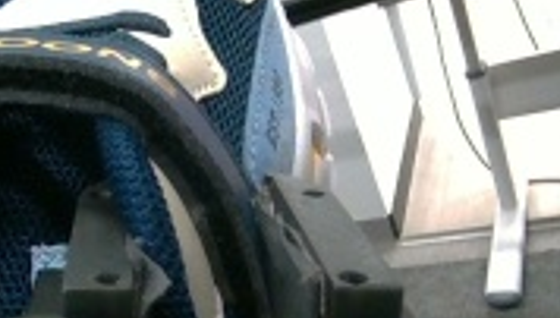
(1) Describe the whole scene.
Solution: A dark blue mesh item with cream and black parts fills the left side, close to the camera, with dark gripper fingers at the bottom. Behind it on the right are a metal furniture leg, a thin dark cable, pale panels and a grey floor.
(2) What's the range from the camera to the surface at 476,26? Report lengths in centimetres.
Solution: 167.2 centimeters
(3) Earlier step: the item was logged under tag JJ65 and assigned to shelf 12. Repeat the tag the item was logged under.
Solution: JJ65
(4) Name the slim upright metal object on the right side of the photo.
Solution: A furniture leg
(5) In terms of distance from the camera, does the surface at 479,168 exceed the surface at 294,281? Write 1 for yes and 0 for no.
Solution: 1
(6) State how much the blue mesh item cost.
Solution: Can't tell from the photo.
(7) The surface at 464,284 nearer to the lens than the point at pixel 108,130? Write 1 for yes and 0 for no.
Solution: 0
